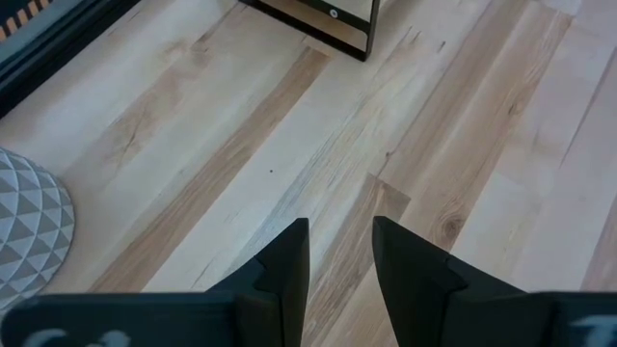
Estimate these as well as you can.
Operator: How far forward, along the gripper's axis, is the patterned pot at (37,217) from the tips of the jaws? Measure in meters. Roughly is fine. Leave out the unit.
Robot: 0.10
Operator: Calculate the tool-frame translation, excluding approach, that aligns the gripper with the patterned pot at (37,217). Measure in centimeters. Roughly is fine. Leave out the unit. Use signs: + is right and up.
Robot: -20, -5
